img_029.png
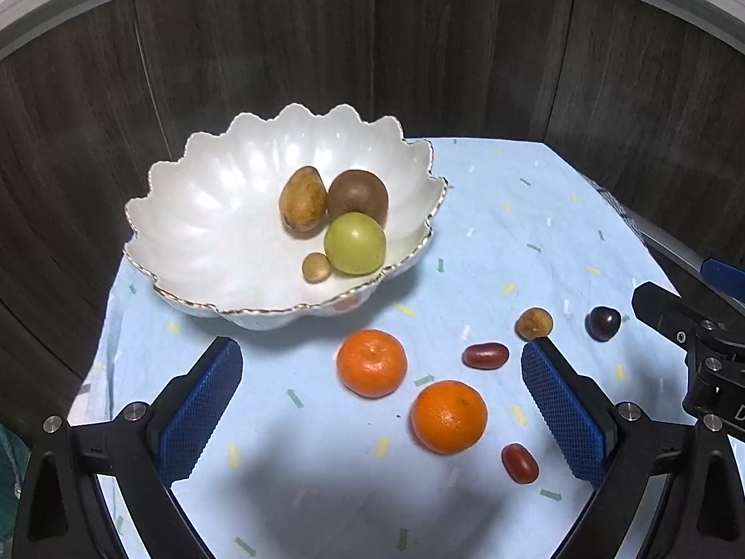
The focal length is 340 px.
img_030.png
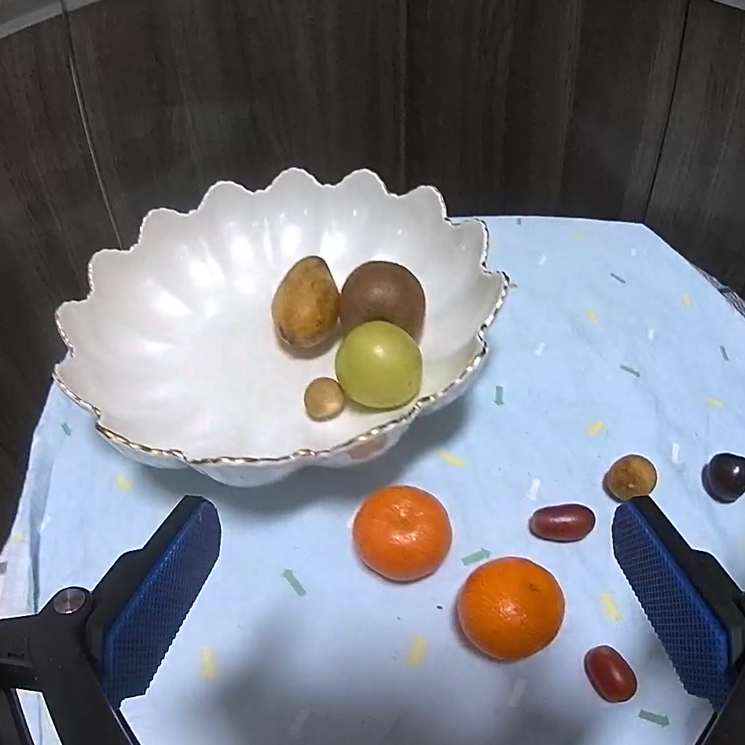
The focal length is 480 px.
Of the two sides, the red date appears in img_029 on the right.
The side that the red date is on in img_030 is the right.
